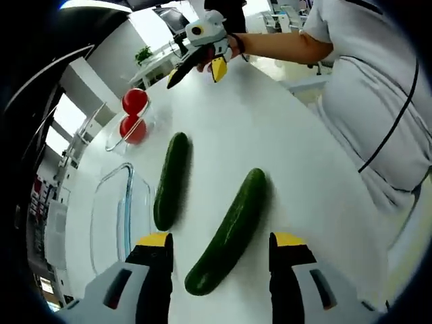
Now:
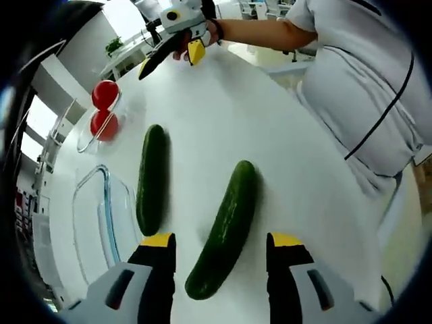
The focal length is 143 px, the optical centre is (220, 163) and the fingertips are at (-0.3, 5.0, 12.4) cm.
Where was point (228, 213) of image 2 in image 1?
[234, 214]
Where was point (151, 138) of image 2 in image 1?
[175, 145]
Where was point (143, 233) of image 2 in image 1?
[158, 228]
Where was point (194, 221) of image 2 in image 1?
[206, 220]
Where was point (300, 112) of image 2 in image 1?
[315, 123]
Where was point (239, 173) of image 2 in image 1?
[250, 180]
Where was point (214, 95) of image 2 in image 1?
[234, 107]
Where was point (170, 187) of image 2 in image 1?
[188, 189]
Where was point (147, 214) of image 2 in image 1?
[163, 212]
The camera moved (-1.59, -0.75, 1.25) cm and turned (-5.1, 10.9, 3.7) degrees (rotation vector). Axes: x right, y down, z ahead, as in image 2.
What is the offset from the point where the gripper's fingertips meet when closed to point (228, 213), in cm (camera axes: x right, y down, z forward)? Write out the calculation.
Match in image 1: (234, 214)
Lens distortion: small
With the camera's turn undone = (234, 214) rotated by (5.1, -10.9, -3.7) degrees = (209, 200)
Shift in x = 209 − 228 = -19 px
Pixels from centre = 209 − 220 = -11 px
Depth = (focal length × move right − pixels from centre × move ahead) ÷ shift = (143 × (-1.59) − (-11) × 1.25) ÷ (-19) = (-227.37 − (-13.75)) ÷ (-19) = -213.62 ÷ (-19) = 11.2 cm
Right of the camera ≈ 0.7 cm
Down from the camera ≈ 4.1 cm
Offset = (right, down, depth) − fingertips = (0.7, 4.1, 11.2) − (-0.3, 5.0, 12.4) = (1.0, -0.9, -1.2) cm
Between the fingers? yes
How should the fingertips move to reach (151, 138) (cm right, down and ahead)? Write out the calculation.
Match in image 1: (175, 145)
Lens distortion: too large to triangulate
Depth ≈ 18.4 cm
Right of the camera ≈ -9.8 cm
Down from the camera ≈ -3.6 cm
Offset = (right, down, depth) − fingertips = (-9.8, -3.6, 18.4) − (-0.3, 5.0, 12.4) = (-9.5, -8.6, 6.0) cm
Between the fingers? no
